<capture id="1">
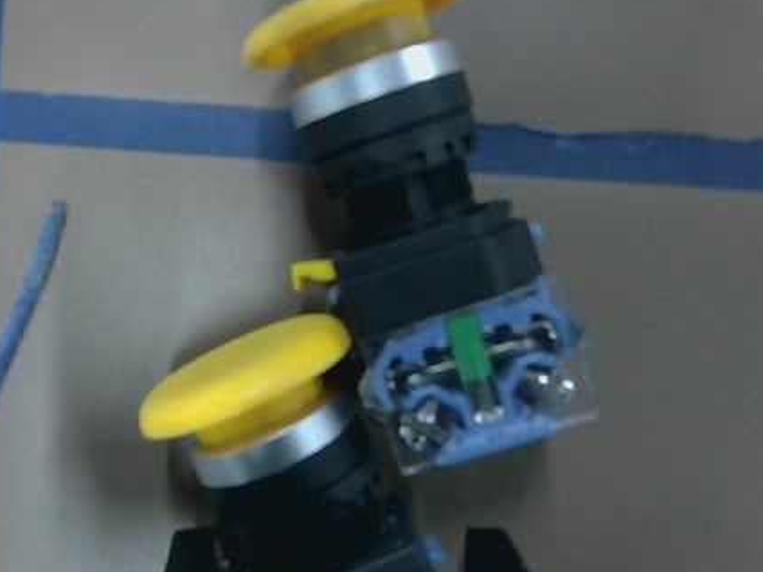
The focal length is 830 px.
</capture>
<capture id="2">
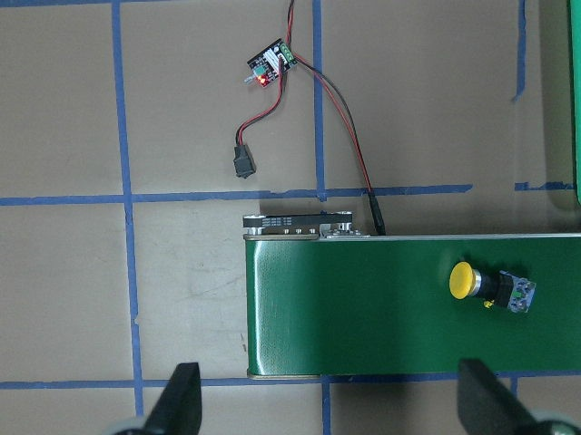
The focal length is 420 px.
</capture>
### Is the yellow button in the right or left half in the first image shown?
left

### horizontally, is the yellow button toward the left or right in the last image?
right

